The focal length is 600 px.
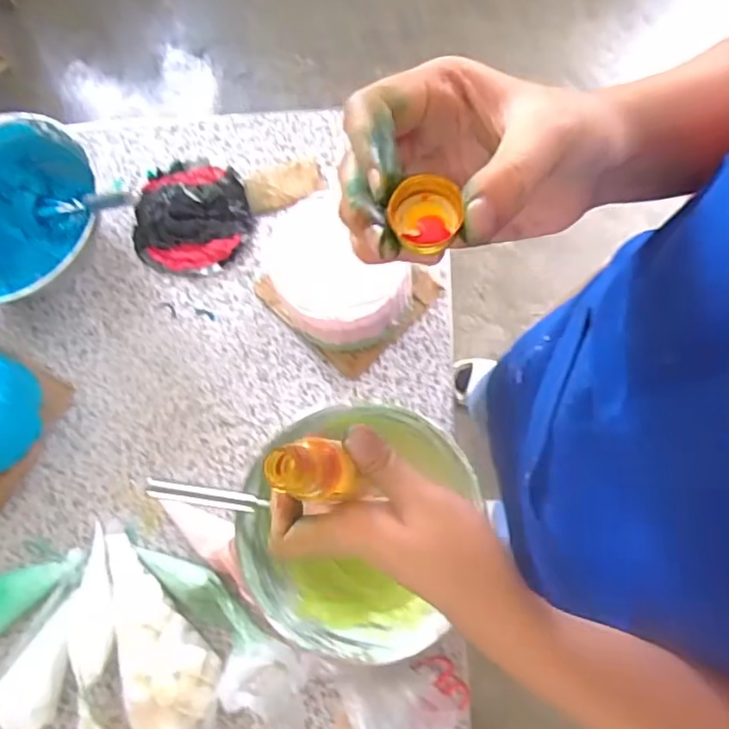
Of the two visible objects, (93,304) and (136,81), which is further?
(136,81)

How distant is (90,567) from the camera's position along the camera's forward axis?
0.67 m

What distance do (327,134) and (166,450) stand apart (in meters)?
0.46

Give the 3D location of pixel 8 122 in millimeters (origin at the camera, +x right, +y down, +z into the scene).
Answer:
(-428, -290, 707)

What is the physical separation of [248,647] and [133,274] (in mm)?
471

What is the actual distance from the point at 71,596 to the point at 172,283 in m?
0.39

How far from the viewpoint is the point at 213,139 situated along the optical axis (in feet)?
2.62

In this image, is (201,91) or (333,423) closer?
(333,423)

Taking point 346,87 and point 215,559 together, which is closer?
point 215,559

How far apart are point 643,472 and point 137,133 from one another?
30.32 inches

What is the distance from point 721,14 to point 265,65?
1.50m

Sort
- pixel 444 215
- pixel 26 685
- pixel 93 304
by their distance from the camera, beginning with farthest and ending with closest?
pixel 93 304
pixel 26 685
pixel 444 215

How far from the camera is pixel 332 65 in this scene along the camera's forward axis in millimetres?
1680

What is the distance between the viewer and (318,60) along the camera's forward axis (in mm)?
1667

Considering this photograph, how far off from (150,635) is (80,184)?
547 mm

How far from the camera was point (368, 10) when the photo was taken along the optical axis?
5.738 ft

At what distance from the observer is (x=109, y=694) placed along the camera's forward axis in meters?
0.64

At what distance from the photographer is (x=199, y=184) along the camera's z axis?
771 millimetres

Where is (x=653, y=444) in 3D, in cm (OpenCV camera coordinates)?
(12.5, 3.5, 26.3)

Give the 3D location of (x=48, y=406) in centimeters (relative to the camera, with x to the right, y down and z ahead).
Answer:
(-39.3, 5.2, 72.4)

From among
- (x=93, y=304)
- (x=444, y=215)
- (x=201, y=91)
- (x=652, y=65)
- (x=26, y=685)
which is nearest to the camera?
(x=444, y=215)

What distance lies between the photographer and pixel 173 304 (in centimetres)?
74.3

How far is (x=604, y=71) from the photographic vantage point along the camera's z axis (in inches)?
64.12
